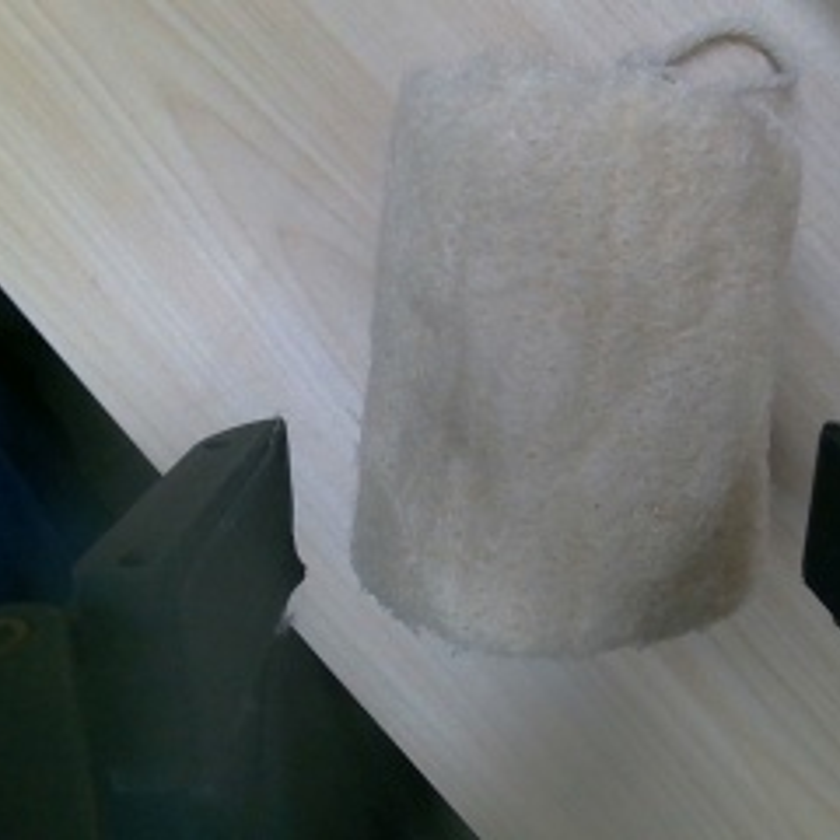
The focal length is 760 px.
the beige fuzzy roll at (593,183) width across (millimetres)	56
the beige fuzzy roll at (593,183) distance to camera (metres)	0.092
